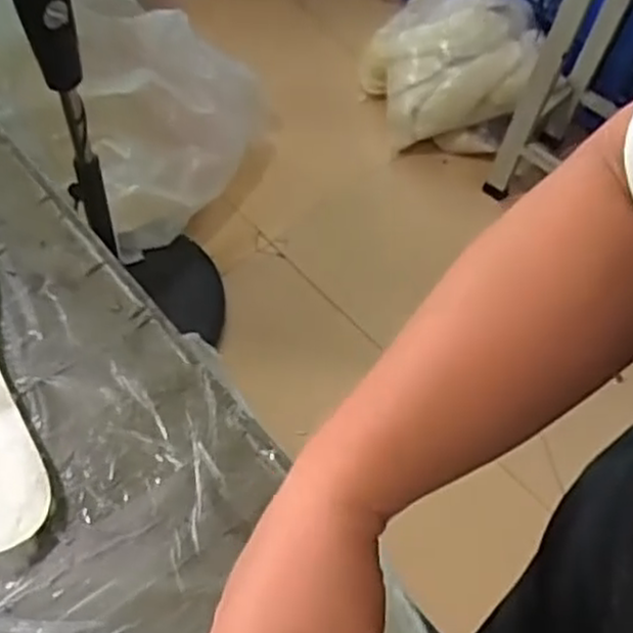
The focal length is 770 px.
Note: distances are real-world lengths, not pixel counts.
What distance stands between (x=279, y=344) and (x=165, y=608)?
38.84 inches

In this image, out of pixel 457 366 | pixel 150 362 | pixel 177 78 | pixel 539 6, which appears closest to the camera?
pixel 457 366

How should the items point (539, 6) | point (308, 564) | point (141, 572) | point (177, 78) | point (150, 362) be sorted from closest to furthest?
point (308, 564), point (141, 572), point (150, 362), point (177, 78), point (539, 6)

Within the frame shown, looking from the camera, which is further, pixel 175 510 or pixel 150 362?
pixel 150 362

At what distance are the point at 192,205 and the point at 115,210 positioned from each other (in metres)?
0.164

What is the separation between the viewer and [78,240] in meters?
0.522

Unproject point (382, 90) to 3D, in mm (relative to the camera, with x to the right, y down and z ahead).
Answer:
(136, -483, 1781)

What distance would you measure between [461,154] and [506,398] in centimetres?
140.9

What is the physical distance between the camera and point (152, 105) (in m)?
1.390

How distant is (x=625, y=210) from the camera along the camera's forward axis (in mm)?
337

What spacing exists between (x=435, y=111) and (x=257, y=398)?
702 mm

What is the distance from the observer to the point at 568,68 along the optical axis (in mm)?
1553

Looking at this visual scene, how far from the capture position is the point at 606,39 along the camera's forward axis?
5.050ft

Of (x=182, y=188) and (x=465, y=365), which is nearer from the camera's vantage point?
(x=465, y=365)

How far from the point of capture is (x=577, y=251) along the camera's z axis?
34.0cm

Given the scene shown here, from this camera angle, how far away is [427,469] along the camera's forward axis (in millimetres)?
332

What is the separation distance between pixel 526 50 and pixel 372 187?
37.0 cm

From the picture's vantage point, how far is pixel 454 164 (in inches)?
67.09

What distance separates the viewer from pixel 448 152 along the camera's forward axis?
168.9 centimetres

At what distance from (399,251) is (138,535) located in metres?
1.414

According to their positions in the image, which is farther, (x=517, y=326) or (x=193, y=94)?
(x=193, y=94)

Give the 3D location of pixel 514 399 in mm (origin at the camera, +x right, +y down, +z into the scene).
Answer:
(86, 37, 349)

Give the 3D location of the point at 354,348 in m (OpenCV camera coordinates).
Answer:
(0.065, 0.060, 1.405)
